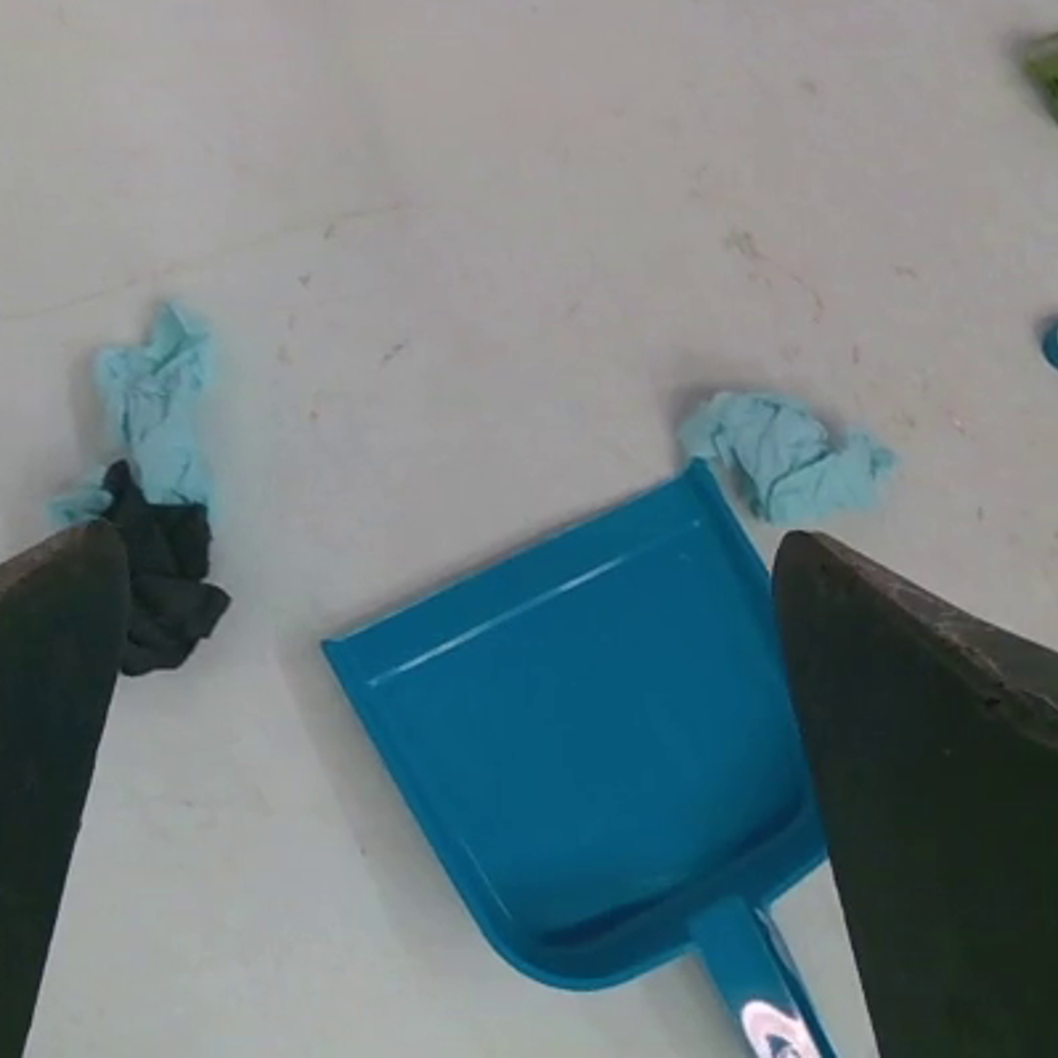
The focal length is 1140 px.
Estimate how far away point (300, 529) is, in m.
0.341
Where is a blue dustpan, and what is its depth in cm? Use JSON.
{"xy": [568, 698], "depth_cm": 32.8}
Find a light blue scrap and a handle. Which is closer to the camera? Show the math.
Light blue scrap: at (757, 433), depth ≈ 33.6 cm
Handle: at (733, 932), depth ≈ 29.4 cm
Depths: 29.4 < 33.6
Closer: handle
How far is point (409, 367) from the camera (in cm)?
36.0
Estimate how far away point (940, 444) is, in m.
0.363
